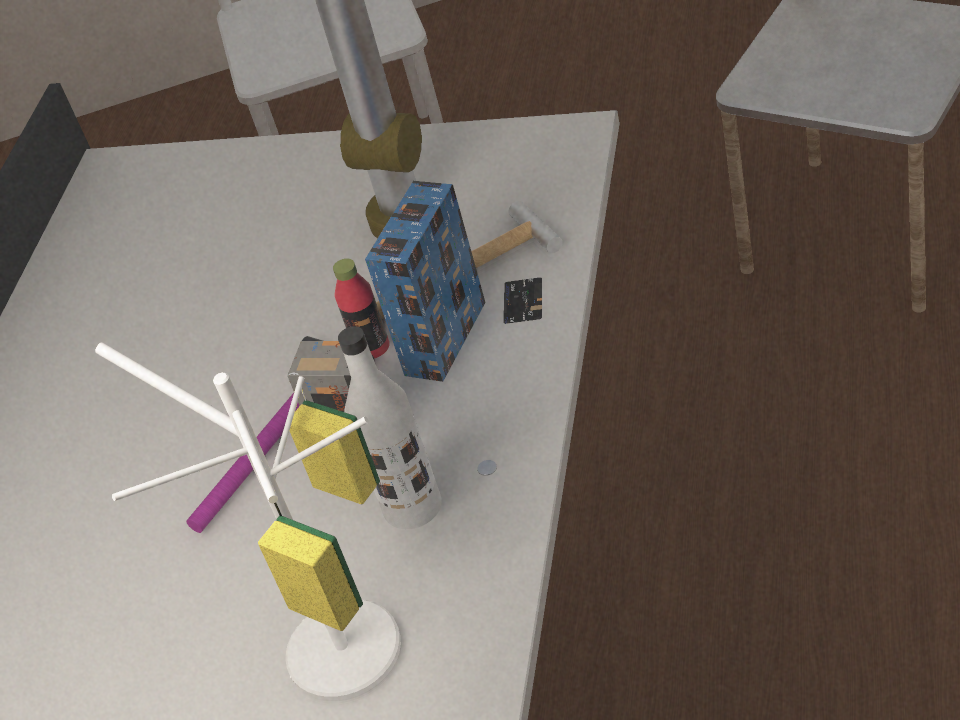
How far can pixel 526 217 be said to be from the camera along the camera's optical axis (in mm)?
2337

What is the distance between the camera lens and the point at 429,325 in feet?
6.905

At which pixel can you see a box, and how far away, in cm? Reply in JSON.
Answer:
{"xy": [426, 280], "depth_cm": 207.9}

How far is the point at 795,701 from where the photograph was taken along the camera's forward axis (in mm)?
2696

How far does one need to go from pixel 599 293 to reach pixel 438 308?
4.675 feet

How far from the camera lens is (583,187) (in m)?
2.401

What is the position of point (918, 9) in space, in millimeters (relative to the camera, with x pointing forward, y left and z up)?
(3227, -881, 705)

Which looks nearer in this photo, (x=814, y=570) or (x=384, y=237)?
(x=384, y=237)

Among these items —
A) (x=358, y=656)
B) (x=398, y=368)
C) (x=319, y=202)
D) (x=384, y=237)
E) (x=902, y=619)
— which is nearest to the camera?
(x=358, y=656)

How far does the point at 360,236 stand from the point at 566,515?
2.913ft

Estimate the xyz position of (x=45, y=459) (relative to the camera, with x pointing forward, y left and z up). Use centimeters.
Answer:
(222.0, 60.1, -13.8)

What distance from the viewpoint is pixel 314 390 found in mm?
2000

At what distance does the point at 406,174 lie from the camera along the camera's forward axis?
2.346 m

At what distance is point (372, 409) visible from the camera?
73.13 inches

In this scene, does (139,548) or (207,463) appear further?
(139,548)

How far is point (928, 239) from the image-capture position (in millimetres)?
3419

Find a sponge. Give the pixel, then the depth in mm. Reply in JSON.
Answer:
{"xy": [311, 572], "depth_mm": 1464}

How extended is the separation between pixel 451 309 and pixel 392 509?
1.057 ft

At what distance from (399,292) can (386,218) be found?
34.8 cm
